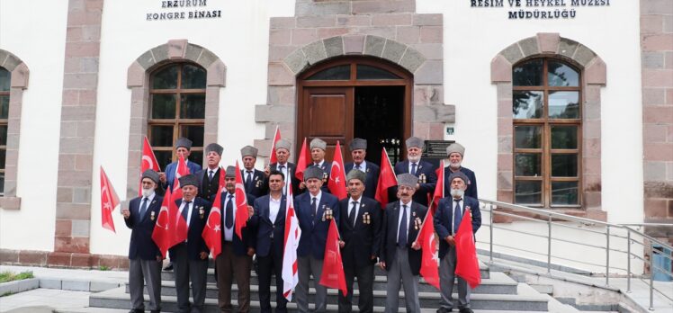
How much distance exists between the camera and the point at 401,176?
6.12 m

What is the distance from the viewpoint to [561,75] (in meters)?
9.19

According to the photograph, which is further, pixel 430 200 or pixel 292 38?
pixel 292 38

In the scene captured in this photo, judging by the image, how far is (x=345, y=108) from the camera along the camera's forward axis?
9.54 metres

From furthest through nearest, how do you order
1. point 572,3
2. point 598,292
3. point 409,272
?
point 572,3
point 598,292
point 409,272

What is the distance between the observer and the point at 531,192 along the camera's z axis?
910cm

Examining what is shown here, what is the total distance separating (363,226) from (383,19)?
4.51 metres

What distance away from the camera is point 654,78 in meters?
8.74

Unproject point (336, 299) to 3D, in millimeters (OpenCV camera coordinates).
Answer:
(-6, 1761, 6762)

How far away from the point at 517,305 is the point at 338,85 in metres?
4.72

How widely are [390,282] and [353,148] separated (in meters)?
1.81

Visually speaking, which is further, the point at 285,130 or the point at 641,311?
the point at 285,130

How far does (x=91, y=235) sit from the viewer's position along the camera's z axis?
978 cm

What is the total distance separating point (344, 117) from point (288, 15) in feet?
6.67

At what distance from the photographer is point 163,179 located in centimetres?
731

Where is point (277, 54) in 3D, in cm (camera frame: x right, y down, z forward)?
(-102, -177, 954)

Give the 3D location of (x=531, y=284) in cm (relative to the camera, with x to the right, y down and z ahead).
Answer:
(273, 180, 773)

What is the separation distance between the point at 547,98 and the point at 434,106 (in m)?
1.90

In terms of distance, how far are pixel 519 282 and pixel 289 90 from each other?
4.77 metres

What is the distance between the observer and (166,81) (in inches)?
398

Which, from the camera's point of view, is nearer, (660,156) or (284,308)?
(284,308)

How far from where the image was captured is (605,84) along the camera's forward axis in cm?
880

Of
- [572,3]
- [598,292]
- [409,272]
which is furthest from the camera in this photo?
[572,3]
